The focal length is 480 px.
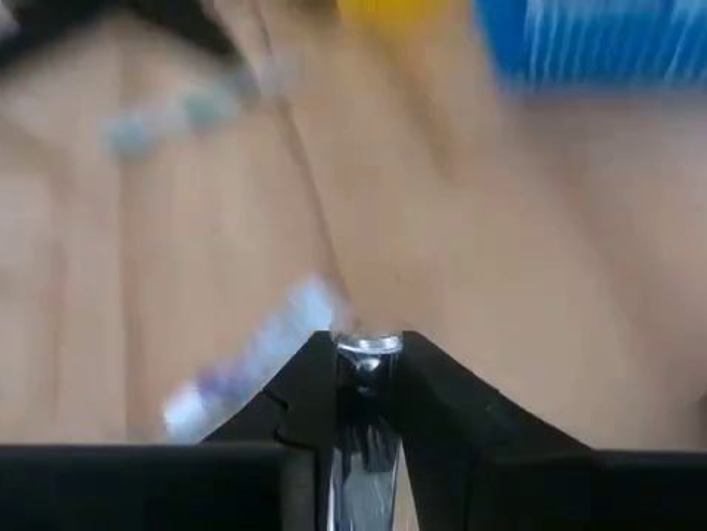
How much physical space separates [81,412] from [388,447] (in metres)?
0.228

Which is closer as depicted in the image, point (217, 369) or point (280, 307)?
point (217, 369)

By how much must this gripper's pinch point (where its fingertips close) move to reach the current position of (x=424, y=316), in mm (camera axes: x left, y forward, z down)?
(-29, 122, 6)

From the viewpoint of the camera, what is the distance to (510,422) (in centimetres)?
6.7

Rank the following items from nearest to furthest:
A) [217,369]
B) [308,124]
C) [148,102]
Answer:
1. [217,369]
2. [308,124]
3. [148,102]

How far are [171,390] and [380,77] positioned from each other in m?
0.228

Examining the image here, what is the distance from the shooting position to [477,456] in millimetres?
62

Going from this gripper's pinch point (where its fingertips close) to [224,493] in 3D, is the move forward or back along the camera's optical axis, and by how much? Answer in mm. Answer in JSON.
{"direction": "back", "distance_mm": 75}

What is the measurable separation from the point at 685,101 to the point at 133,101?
14.60 inches

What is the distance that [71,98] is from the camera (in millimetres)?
407

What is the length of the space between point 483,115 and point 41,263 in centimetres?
30.8

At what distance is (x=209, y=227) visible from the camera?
11.57 inches

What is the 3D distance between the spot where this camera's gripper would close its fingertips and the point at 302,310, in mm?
138

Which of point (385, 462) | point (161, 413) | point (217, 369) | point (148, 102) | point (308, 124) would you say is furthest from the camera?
point (148, 102)

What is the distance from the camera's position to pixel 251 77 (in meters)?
0.344

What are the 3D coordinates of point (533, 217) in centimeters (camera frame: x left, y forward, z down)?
(-8.8, 23.9, -2.3)

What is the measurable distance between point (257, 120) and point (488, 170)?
0.160 metres

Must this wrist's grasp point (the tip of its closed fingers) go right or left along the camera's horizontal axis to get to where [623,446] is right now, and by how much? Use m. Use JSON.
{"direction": "right", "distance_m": 0.099}

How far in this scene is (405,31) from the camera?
1.060 ft

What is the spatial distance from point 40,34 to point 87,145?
0.177 m

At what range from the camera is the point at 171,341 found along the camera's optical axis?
265mm

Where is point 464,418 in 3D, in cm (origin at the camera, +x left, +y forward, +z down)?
(-1.5, 6.8, 2.1)

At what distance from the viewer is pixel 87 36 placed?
44.9cm

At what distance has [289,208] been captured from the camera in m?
0.283

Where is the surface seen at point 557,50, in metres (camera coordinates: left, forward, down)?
(-0.105, 0.251, -0.110)

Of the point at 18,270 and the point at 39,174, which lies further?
the point at 39,174
